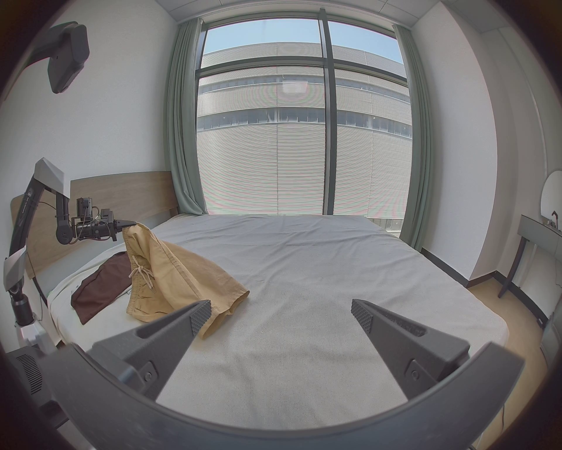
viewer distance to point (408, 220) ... 1.35 m
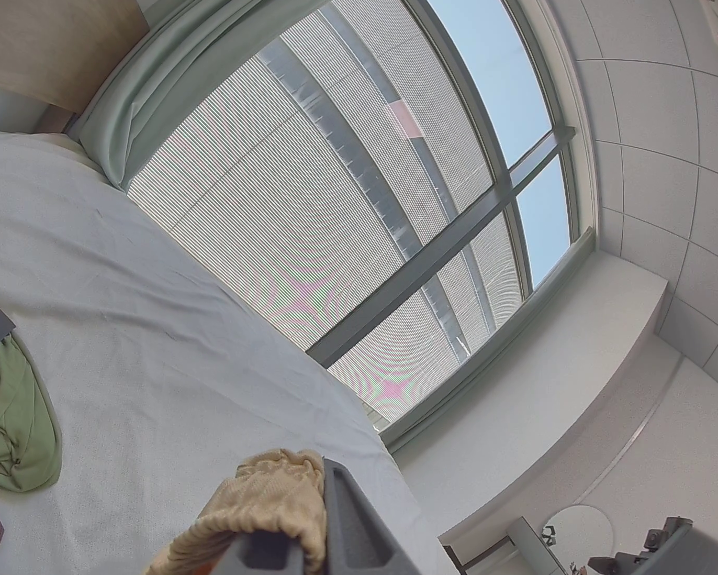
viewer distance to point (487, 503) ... 1.46 m
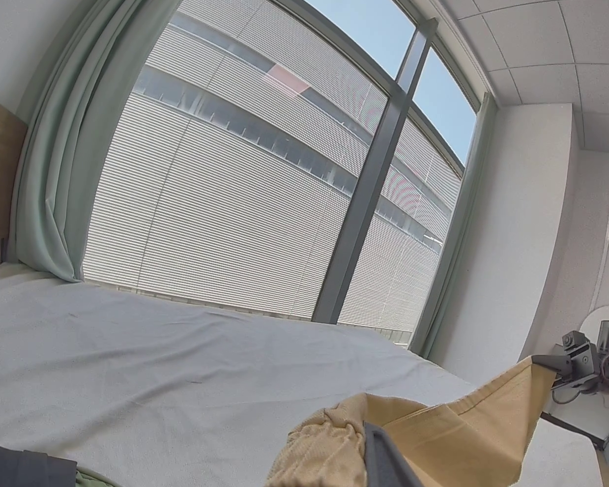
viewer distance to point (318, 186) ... 1.49 m
